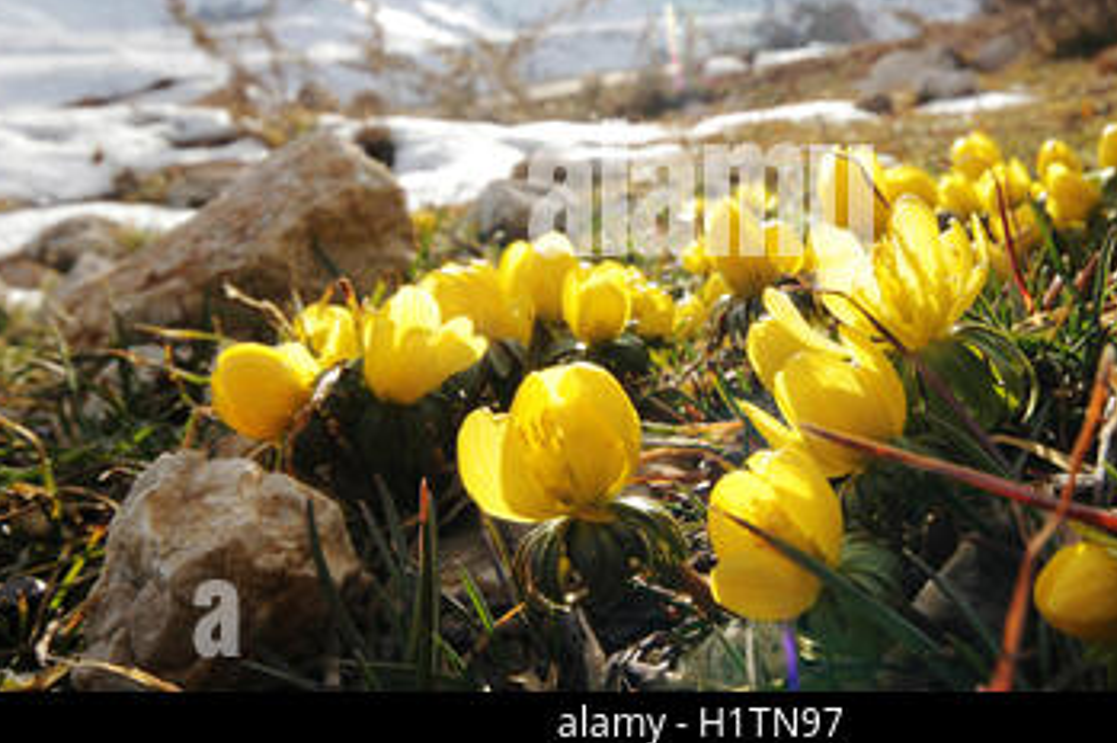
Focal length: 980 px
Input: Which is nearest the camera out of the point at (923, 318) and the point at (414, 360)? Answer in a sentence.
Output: Looking at the point at (923, 318) and the point at (414, 360), the camera sits closer to the point at (923, 318).
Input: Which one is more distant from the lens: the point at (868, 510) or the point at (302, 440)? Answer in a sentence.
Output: Seen from the camera, of the point at (868, 510) and the point at (302, 440) the further one is the point at (302, 440).
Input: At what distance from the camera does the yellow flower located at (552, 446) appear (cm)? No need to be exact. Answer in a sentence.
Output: The yellow flower located at (552, 446) is at a depth of 16 centimetres.
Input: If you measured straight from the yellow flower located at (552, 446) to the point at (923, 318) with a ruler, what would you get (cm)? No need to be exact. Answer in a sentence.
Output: The distance from the yellow flower located at (552, 446) to the point at (923, 318) is 6 centimetres.
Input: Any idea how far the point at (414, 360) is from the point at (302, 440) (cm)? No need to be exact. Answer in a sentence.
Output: The direct distance between the point at (414, 360) and the point at (302, 440) works out to 3 centimetres.
